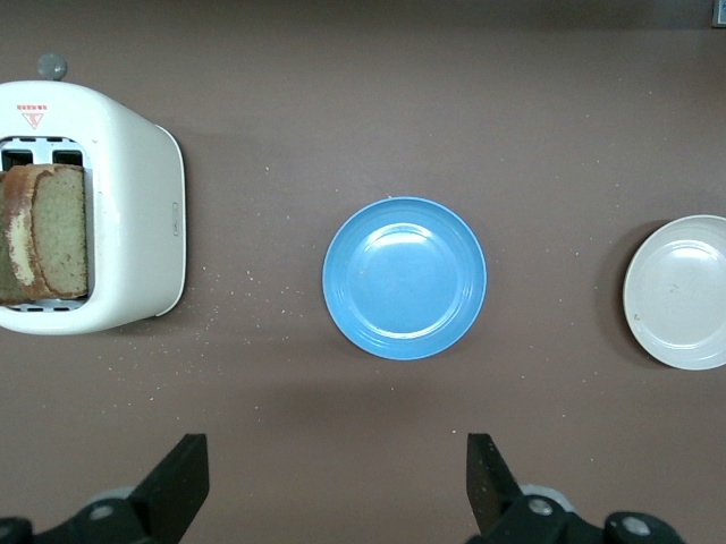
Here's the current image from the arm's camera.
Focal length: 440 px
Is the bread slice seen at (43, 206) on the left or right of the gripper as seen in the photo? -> left
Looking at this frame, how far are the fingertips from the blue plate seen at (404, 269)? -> 40 cm
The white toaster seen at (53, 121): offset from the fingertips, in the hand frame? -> left 26 cm, up 18 cm, forward 22 cm
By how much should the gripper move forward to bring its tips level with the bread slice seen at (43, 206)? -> 16 cm
